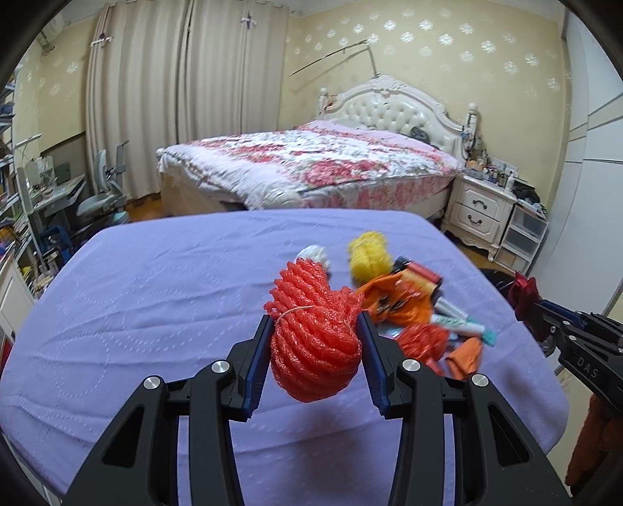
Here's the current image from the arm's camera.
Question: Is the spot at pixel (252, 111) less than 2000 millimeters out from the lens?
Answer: No

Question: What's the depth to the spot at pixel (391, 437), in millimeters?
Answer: About 145 millimeters

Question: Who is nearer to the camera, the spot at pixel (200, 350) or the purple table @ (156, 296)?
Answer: The spot at pixel (200, 350)

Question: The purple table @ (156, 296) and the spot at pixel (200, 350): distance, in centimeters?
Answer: About 11.4 centimeters

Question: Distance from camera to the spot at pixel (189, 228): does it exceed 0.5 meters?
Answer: No

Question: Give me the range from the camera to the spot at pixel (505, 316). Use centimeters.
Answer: About 24.9 centimeters

